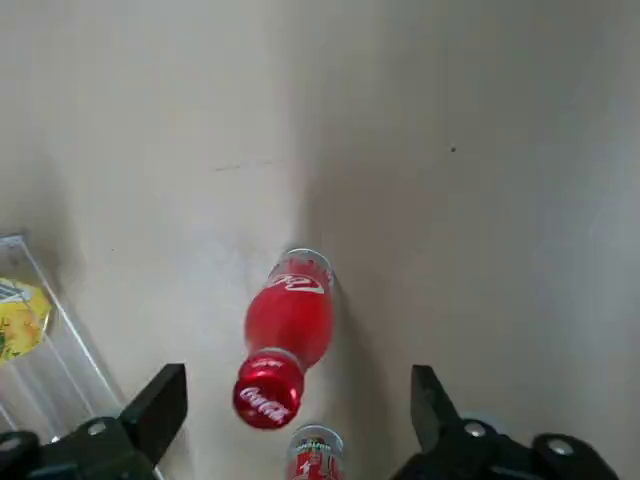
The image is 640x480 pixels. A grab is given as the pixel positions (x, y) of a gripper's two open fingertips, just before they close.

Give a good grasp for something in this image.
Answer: [[225, 348], [327, 379]]

